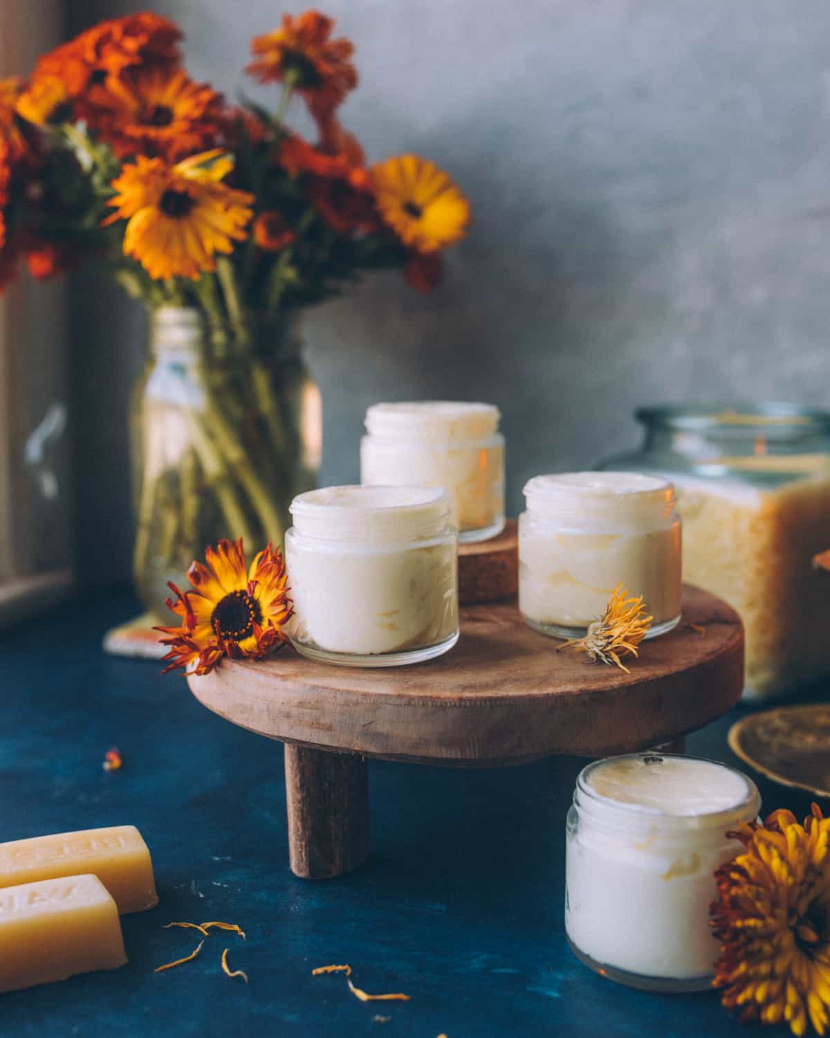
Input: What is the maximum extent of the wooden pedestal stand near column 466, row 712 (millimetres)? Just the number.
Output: 176
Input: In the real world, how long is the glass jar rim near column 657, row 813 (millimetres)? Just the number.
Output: 57
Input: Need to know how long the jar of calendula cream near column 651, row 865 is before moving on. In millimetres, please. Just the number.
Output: 72
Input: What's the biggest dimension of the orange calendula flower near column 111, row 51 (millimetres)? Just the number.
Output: 70
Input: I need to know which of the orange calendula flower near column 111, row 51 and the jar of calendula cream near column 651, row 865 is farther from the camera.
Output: orange calendula flower
